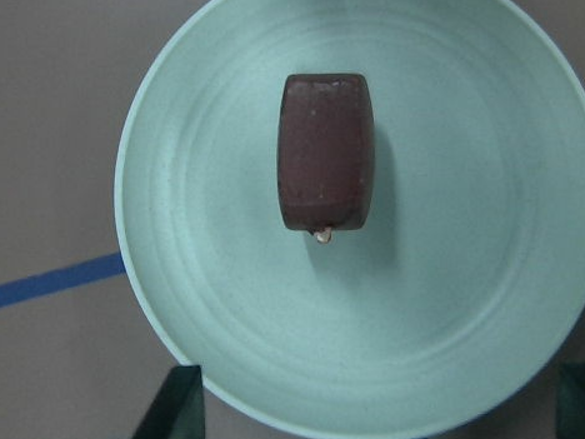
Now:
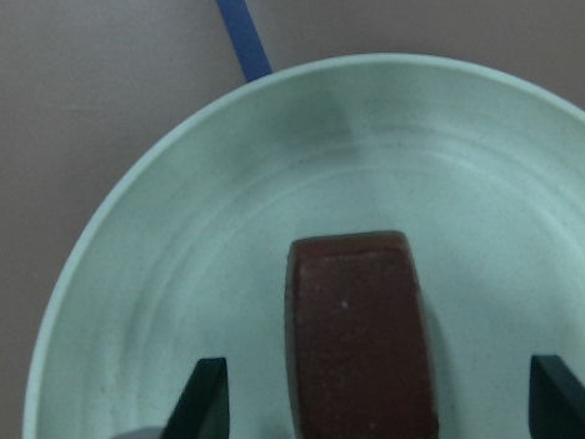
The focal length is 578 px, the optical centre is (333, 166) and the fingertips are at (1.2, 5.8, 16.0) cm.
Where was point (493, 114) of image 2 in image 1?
[451, 4]
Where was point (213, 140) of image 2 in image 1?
[245, 7]
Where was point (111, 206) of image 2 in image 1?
[173, 46]
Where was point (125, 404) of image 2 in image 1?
[177, 178]
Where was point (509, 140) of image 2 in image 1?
[461, 25]
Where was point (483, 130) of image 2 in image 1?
[443, 16]
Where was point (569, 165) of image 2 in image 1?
[503, 45]
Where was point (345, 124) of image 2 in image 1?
[343, 3]
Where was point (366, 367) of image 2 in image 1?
[322, 151]
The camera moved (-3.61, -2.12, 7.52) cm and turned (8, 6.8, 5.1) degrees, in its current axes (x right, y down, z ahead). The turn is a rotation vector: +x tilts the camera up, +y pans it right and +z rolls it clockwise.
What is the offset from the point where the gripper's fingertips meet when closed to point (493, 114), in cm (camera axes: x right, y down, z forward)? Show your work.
In image 1: (451, 4)
Lens distortion: small
Without the rotation = (451, 4) rotated by (-8, -6.8, -5.1) degrees = (368, 84)
Parallax in x = 368 - 493 = -125 px
Pixels from centre = 368 - 333 = 35 px
Depth = (focal length × move right - pixels from centre × move ahead) / parallax = (578 × (-3.61) - 35 × 7.52) / (-125) = (-2086.58 - 263.2) / (-125) = -2349.78 / (-125) = 18.8 cm
Right of the camera = (x - centre x) × depth / focal length = (493 - 333) × 18.8 / 578 = 5.2 cm
Down from the camera = (y - centre y) × depth / focal length = (114 - 166) × 18.8 / 578 = -1.7 cm
Offset = (right, down, depth) - fingertips = (5.2, -1.7, 18.8) - (1.2, 5.8, 16.0) = (4.0, -7.5, 2.8) cm
Between the fingers? no
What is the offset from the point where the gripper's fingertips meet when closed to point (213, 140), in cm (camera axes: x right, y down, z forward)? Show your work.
In image 1: (245, 7)
Lens distortion: small
Without the rotation = (245, 7) rotated by (-8, -6.8, -5.1) degrees = (166, 99)
Parallax in x = 166 - 213 = -47 px
Pixels from centre = 166 - 333 = -167 px
Depth = (focal length × move right - pixels from centre × move ahead) / parallax = (578 × (-3.61) - (-167) × 7.52) / (-47) = (-2086.58 - (-1255.84)) / (-47) = -830.74 / (-47) = 17.7 cm
Right of the camera = (x - centre x) × depth / focal length = (213 - 333) × 17.7 / 578 = -3.7 cm
Down from the camera = (y - centre y) × depth / focal length = (140 - 166) × 17.7 / 578 = -0.8 cm
Offset = (right, down, depth) - fingertips = (-3.7, -0.8, 17.7) - (1.2, 5.8, 16.0) = (-4.9, -6.6, 1.7) cm
Between the fingers? no
